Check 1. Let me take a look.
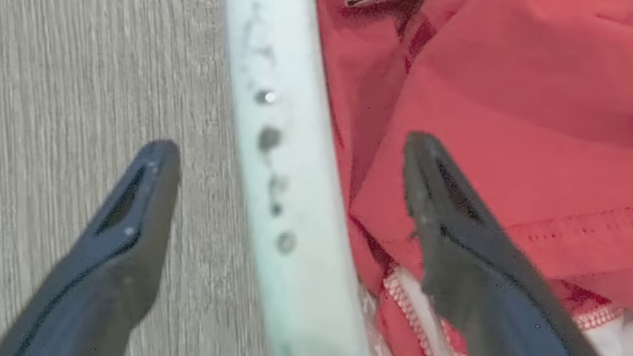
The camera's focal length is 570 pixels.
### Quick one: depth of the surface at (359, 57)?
The distance from the camera to the surface at (359, 57) is 18.3 cm.

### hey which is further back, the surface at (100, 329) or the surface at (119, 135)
Between the surface at (100, 329) and the surface at (119, 135), the object deeper in the scene is the surface at (119, 135).

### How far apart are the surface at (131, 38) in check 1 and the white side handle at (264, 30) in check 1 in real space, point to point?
Taking depth into account, the surface at (131, 38) in check 1 and the white side handle at (264, 30) in check 1 are 17.5 cm apart.

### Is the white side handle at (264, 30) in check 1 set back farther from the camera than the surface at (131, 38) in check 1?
no

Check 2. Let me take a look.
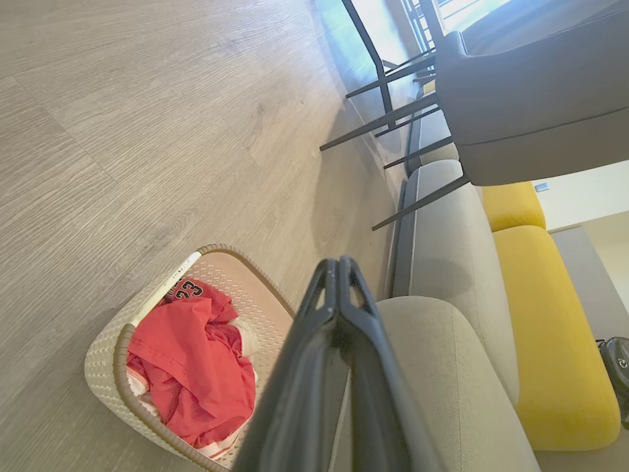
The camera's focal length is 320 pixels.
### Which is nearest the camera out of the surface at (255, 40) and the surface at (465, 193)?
For the surface at (255, 40) versus the surface at (465, 193), closer to the camera is the surface at (255, 40).

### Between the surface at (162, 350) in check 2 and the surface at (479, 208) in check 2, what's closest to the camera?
Between the surface at (162, 350) in check 2 and the surface at (479, 208) in check 2, the one closer to the camera is the surface at (162, 350) in check 2.

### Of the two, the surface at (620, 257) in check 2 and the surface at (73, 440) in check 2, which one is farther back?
In terms of distance to the camera, between the surface at (620, 257) in check 2 and the surface at (73, 440) in check 2 the larger belongs to the surface at (620, 257) in check 2.

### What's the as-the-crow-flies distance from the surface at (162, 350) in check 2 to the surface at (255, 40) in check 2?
As the crow flies, the surface at (162, 350) in check 2 to the surface at (255, 40) in check 2 is 87.8 cm.

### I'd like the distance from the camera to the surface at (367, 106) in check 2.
The z-distance from the camera to the surface at (367, 106) in check 2 is 157.7 cm.

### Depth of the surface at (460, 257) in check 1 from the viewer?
In camera coordinates, the surface at (460, 257) in check 1 has a depth of 8.2 cm.

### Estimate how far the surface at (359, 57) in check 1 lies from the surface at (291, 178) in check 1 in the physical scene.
Measured in 3D, the distance from the surface at (291, 178) in check 1 to the surface at (359, 57) in check 1 is 12.4 cm.

